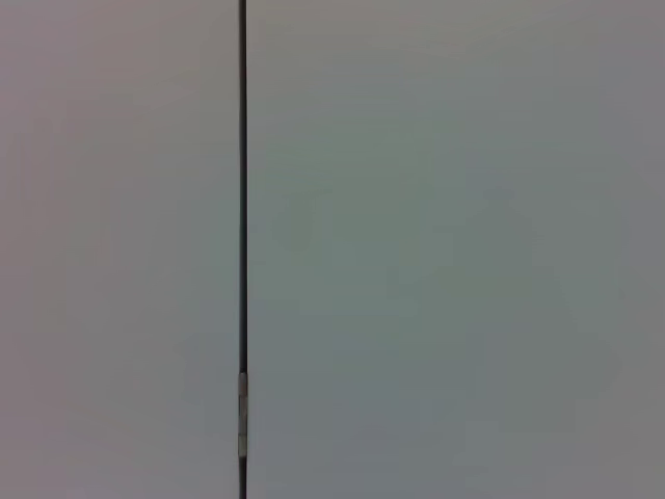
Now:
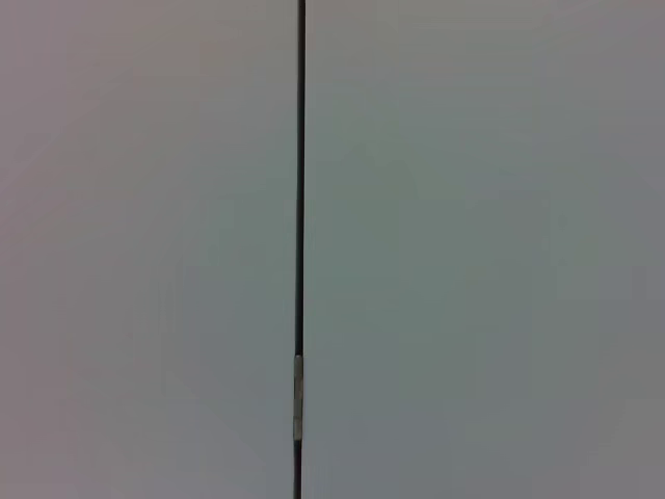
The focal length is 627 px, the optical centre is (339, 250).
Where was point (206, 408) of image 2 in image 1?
[150, 427]
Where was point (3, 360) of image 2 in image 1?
out of view
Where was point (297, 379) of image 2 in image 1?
[241, 397]
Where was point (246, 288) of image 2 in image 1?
[191, 307]
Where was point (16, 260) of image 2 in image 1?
out of view
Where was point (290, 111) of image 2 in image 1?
[232, 136]
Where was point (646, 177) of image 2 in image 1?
[569, 197]
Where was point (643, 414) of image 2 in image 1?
[573, 422]
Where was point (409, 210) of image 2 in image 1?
[349, 230]
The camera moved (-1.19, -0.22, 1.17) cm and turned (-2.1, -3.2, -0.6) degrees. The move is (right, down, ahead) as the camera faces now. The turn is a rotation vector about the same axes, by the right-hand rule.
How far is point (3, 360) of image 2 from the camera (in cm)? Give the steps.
Match in image 1: out of view, so can't triangulate
Estimated depth: about 33.2 cm
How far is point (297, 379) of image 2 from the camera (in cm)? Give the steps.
Match in image 1: (241, 397)
Lens distortion: small
Without the rotation = (241, 397) rotated by (2.1, 3.2, 0.6) degrees = (276, 371)
Disparity in x = 276 - 297 = -21 px
Pixels from centre = 276 - 339 = -63 px
Depth = (focal length * move right - pixels from centre * move ahead) / disparity = (627 * (-1.19) - (-63) * 1.17) / (-21) = (-746.13 - (-73.71)) / (-21) = -672.42 / (-21) = 32.0 cm
